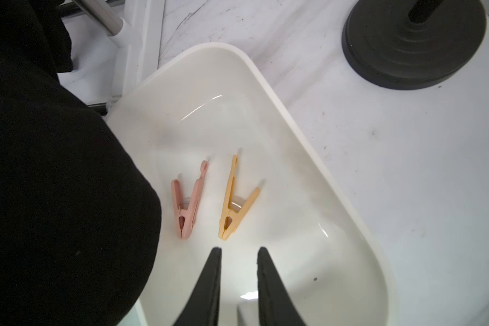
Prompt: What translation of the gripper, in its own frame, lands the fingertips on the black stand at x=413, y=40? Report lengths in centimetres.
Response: In the tool frame, the offset from the fingertips to the black stand at x=413, y=40 is 16.3 centimetres right, 10.1 centimetres up and 13.8 centimetres forward.

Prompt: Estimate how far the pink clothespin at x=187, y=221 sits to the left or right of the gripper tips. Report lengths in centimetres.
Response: For the pink clothespin at x=187, y=221: 5.4 centimetres left.

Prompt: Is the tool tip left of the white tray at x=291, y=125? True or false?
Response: true

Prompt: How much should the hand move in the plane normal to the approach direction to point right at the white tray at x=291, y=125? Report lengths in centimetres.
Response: To center the white tray at x=291, y=125 on the tool axis, the gripper moves 3.6 centimetres right and 4.8 centimetres up.

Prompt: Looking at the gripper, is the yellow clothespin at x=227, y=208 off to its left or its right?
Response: I'd say left.

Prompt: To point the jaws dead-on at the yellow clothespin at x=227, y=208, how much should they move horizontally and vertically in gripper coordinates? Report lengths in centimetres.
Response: It's 1.2 centimetres left and 3.8 centimetres down in the gripper's frame.

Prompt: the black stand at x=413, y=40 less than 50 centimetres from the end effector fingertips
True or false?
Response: true

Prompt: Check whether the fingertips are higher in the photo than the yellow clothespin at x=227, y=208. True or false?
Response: False.

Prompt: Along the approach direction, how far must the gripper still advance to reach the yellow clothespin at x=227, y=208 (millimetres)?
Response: Around 79 millimetres forward.

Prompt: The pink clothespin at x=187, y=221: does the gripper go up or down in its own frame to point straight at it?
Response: To aim directly at the pink clothespin at x=187, y=221, the end effector must shift, in its own frame, down.

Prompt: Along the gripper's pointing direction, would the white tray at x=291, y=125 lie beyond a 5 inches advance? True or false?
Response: false

